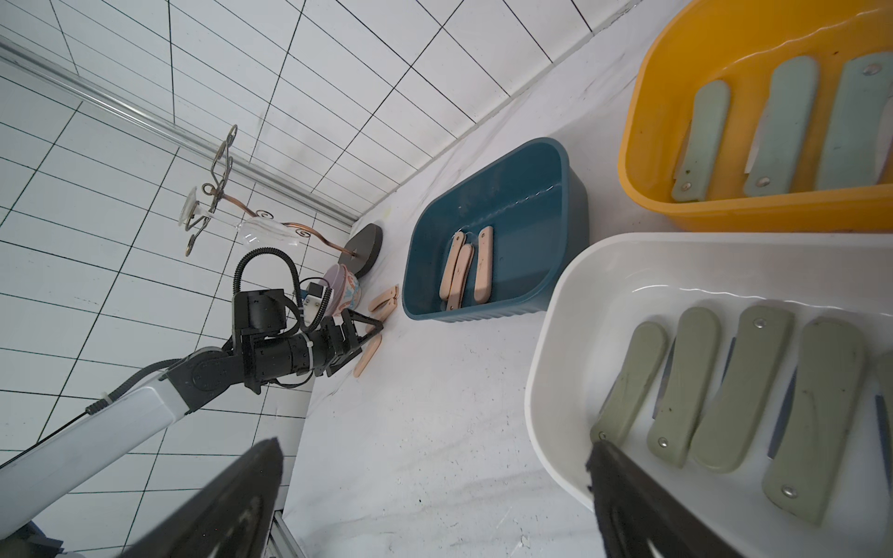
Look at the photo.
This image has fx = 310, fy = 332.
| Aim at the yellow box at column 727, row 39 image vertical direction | up |
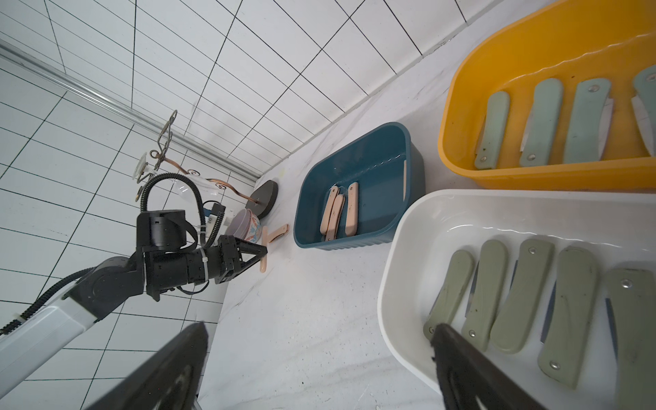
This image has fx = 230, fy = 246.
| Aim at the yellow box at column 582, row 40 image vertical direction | up |
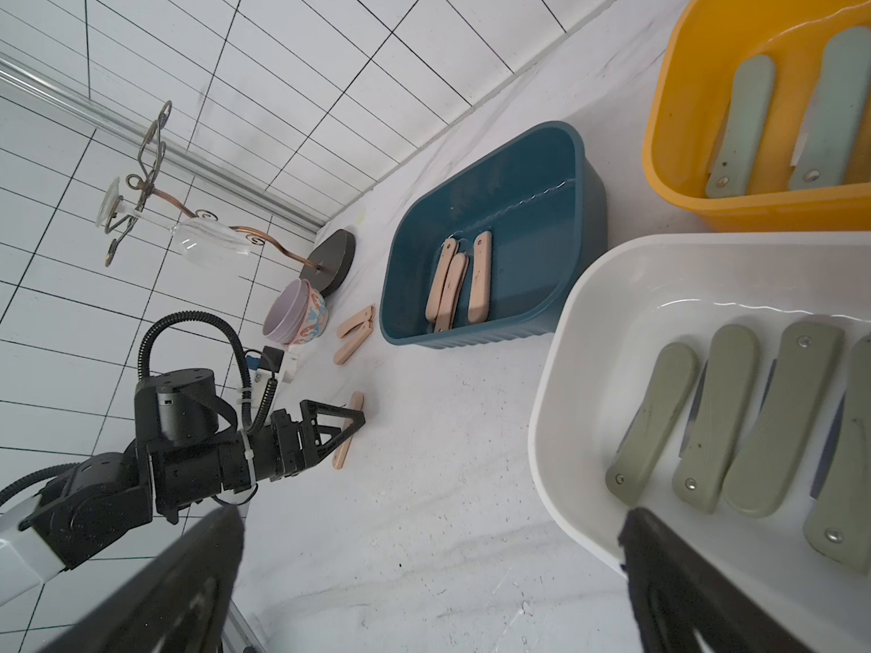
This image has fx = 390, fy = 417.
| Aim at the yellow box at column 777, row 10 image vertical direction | up |
